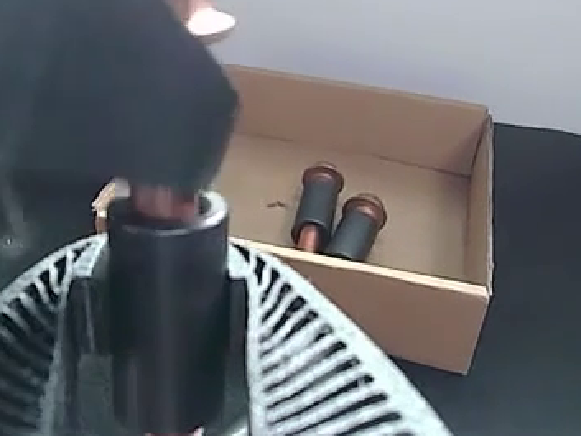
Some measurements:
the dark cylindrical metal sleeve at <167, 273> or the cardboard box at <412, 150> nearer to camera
The dark cylindrical metal sleeve is nearer.
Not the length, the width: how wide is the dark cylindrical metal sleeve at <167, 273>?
The dark cylindrical metal sleeve at <167, 273>: about 1.9 centimeters.
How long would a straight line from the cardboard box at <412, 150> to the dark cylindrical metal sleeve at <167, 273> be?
About 31.7 centimeters apart.
